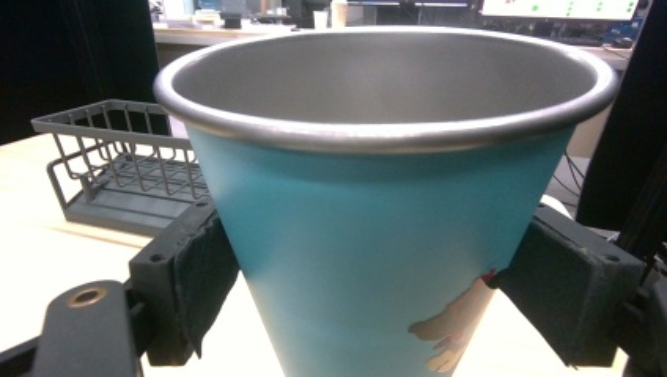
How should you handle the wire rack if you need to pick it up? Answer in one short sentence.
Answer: Grip it firmly by its rim and keep it level as you lift.
Is point (326,68) less than 71 mm away from where the picture was taken? (yes/no)
Answer: No.
How far from the camera would you say point (556,230) is in millimeters? A rough figure will do.
Answer: 74 mm.
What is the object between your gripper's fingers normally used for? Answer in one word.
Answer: Drinking
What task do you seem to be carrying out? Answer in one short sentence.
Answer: I seem to be gripping a blue metal cup, perhaps to move it.
